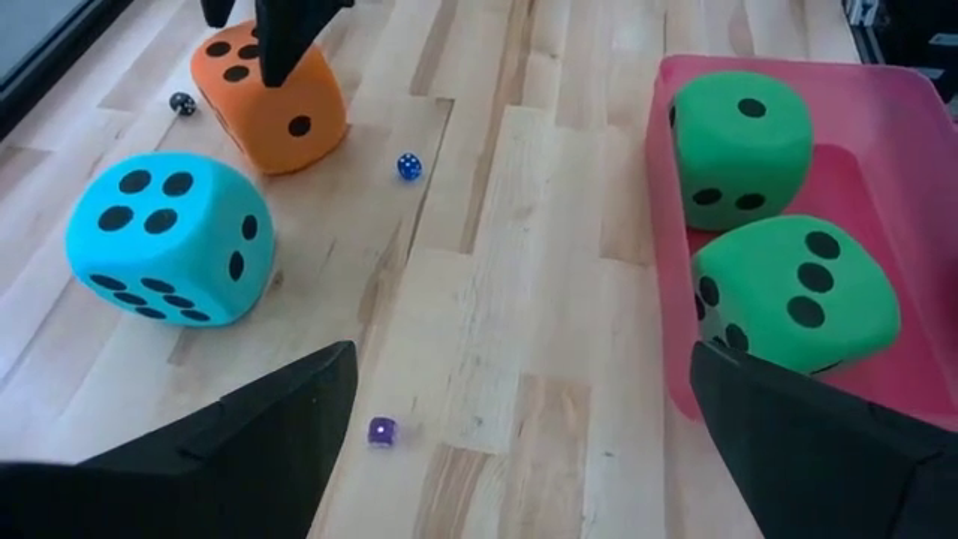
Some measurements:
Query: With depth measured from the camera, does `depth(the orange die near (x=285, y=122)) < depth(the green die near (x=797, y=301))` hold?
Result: No.
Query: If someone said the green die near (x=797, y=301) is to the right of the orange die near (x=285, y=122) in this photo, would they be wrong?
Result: No.
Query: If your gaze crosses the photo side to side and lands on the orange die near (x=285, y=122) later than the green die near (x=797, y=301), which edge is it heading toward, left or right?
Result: Left.
